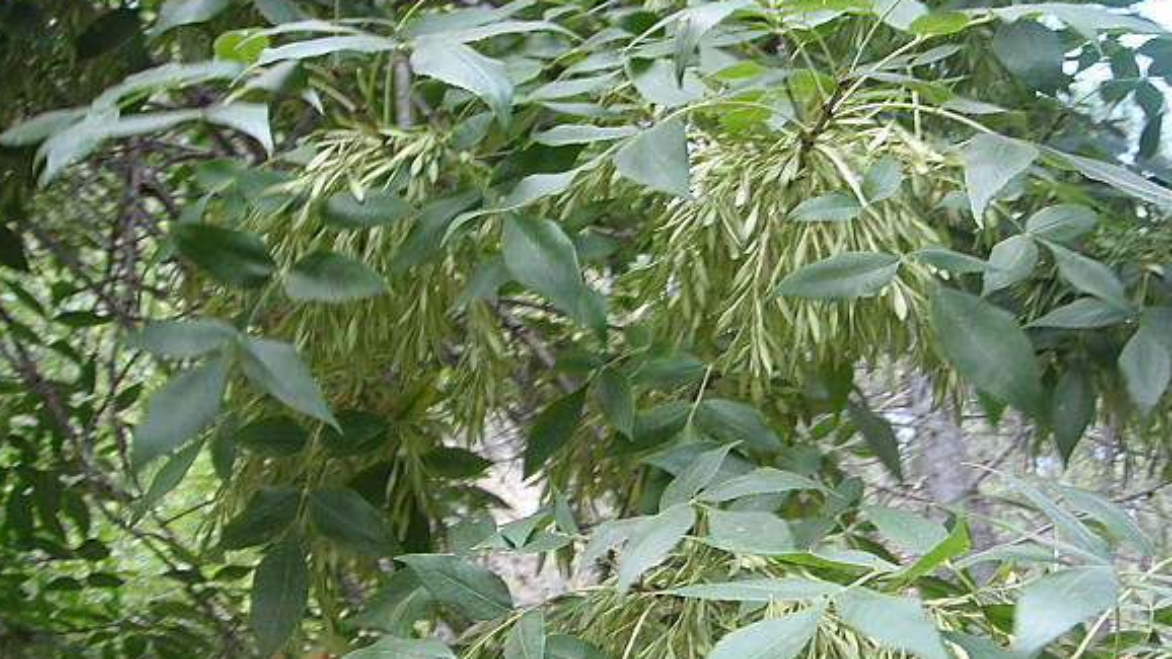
1. So how far away from us is the hanging seed cluster at (380, 331) in this picture?
[a] 733 mm
[b] 104 mm
[c] 199 mm
[d] 382 mm
a
2. What is the depth value of the point at (741, 215)?
[a] 429 mm
[b] 763 mm
[c] 1355 mm
[d] 242 mm
b
3. What's the distance between the point at (785, 209) and the hanging seed cluster at (380, 331)?
[a] 102 mm
[b] 169 mm
b
